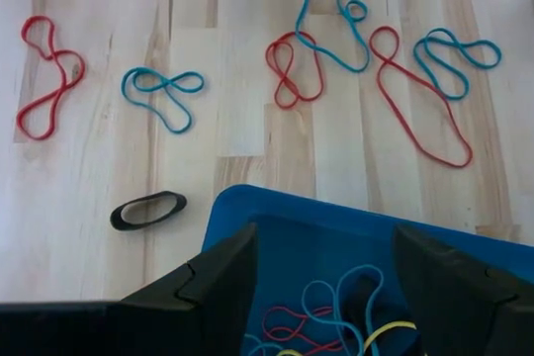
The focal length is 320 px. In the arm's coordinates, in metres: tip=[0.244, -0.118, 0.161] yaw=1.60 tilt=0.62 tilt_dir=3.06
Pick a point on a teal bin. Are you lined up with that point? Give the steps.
Teal bin: at (512, 259)
Spot straight below the gripper: (296, 256)
Offset right in the image: about 0.157 m
Offset up in the image: about -0.005 m
Image right, in the arm's axes = (cos(yaw), sin(yaw)) = (cos(1.60), sin(1.60)) = (-0.029, 1.000)
Image up, in the arm's axes = (-sin(yaw), cos(yaw)) = (-1.000, -0.029)
Move = offset right * image right + offset up * image up = 0.157 * (-0.029, 1.000) + (-0.005) * (-1.000, -0.029) = (0.000, 0.157) m
Target = tip + move = (0.244, -0.118) + (0.000, 0.157) = (0.244, 0.039) m
Distance to move = sqrt(0.000^2 + 0.157^2) = 0.157 m
Lined up (within 0.02 m)? 0.157 >= 0.02, so no
